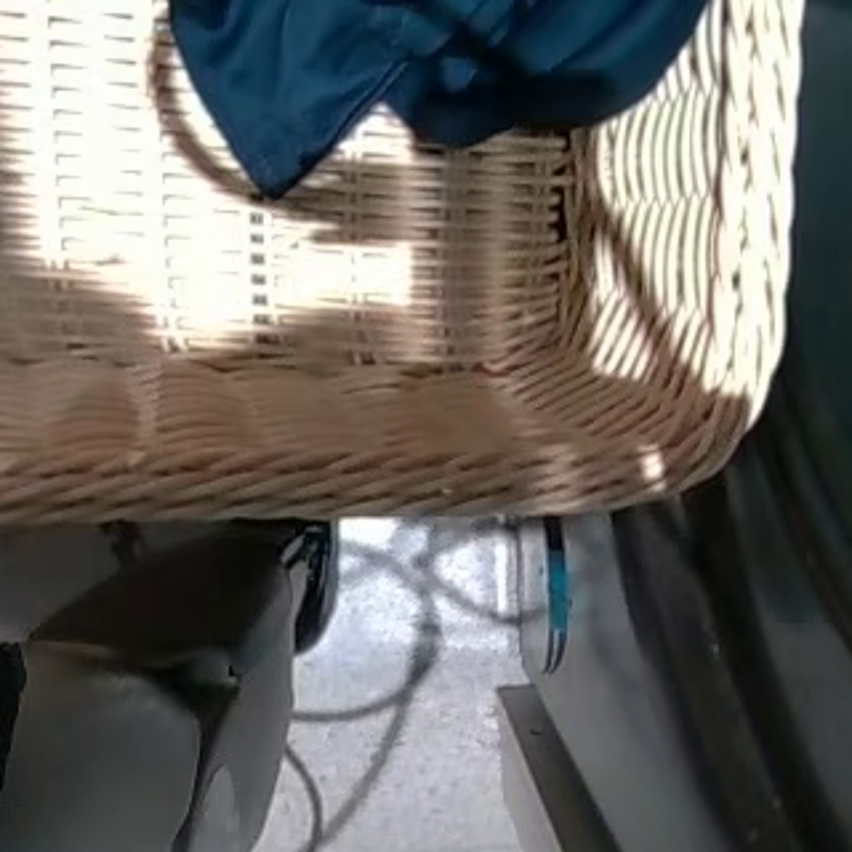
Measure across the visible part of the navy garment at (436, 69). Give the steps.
Real size ≈ 9.4 cm
Endpoints: (190, 69), (664, 69)
Apparent size = 664 - 190 = 474 px
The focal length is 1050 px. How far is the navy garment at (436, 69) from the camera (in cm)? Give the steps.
Distance = focal length · real size / apparent size = 1050 · 9.4 / 474 = 20.8 cm
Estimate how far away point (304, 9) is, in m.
0.202
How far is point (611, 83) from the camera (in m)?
0.191
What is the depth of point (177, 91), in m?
0.222
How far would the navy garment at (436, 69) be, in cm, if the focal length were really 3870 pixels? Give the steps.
Distance = focal length · real size / apparent size = 3870 · 9.4 / 474 = 76.7 cm
